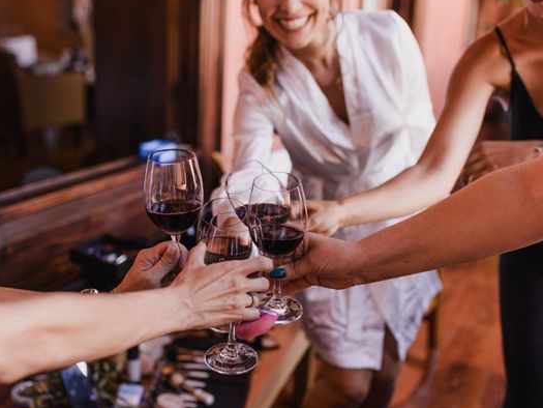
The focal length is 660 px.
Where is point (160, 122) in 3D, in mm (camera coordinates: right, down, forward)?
(-464, -340, 2744)

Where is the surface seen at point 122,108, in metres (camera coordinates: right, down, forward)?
(-0.65, -0.42, 2.85)

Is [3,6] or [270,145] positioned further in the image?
[3,6]

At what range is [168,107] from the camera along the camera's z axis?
8.83ft

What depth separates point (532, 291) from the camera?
1.53 metres

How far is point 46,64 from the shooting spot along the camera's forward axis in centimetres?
651

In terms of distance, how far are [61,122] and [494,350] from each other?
4825mm

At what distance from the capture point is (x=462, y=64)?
1.57m

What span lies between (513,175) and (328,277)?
1.18ft

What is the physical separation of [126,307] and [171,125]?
1.93 meters

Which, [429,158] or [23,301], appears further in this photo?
[429,158]

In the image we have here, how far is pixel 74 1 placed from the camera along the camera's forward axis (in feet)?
25.1

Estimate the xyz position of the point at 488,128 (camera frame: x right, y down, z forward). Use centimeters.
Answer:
(204, -71, 620)

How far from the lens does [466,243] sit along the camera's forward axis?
1110 millimetres

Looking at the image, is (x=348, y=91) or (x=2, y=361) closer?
(x=2, y=361)

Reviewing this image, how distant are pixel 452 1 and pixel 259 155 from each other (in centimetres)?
427

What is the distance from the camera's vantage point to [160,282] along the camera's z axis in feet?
3.30

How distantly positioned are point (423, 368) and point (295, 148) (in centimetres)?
155

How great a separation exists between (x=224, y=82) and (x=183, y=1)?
0.35 m

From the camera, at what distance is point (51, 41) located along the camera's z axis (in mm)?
8584

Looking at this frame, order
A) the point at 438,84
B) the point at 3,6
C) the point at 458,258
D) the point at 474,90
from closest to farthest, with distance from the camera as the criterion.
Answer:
the point at 458,258 < the point at 474,90 < the point at 438,84 < the point at 3,6

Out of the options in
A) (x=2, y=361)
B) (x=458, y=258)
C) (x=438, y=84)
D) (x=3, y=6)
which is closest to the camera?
(x=2, y=361)

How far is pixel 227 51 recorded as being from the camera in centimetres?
254
